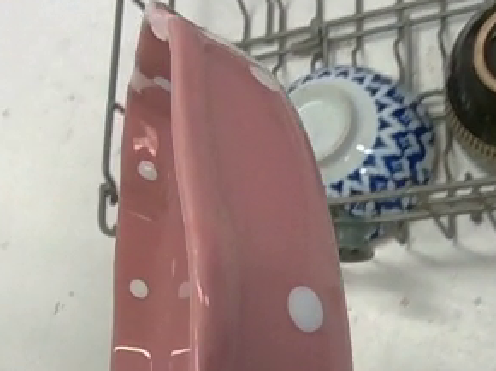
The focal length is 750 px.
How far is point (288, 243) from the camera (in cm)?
10.7
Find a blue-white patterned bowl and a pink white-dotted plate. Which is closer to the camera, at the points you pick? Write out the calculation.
Blue-white patterned bowl: at (366, 123), depth ≈ 42.5 cm
Pink white-dotted plate: at (231, 325), depth ≈ 9.8 cm
Comparison: 9.8 < 42.5
Closer to the camera: pink white-dotted plate
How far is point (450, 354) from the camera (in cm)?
43.2
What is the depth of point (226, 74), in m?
0.121
